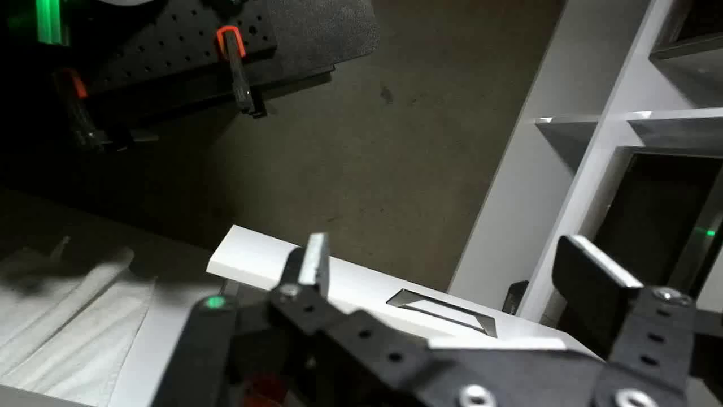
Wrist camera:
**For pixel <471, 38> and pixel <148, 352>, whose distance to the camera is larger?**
pixel <471, 38>

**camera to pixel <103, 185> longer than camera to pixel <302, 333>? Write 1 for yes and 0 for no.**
1

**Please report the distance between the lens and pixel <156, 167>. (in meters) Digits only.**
1.34

